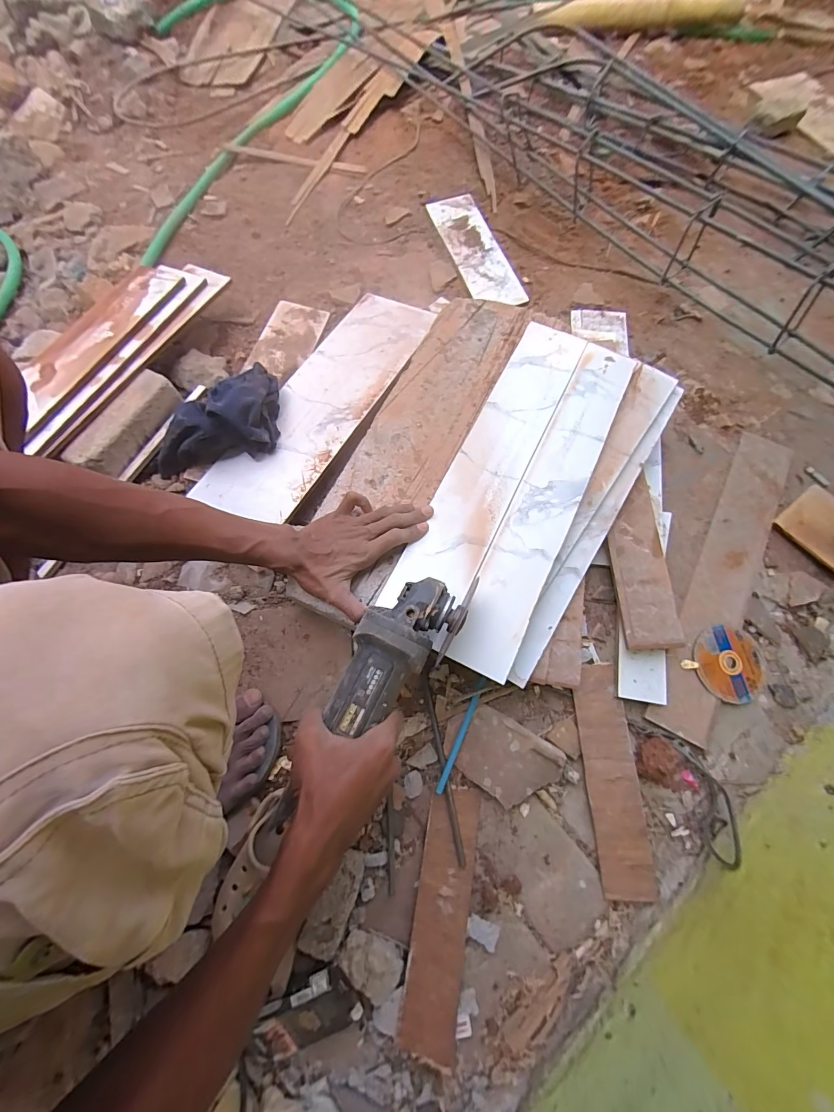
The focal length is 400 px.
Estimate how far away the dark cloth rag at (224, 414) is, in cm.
59.7
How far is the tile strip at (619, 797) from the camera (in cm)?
50.4
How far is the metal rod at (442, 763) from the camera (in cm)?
51.1
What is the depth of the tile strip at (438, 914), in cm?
45.8
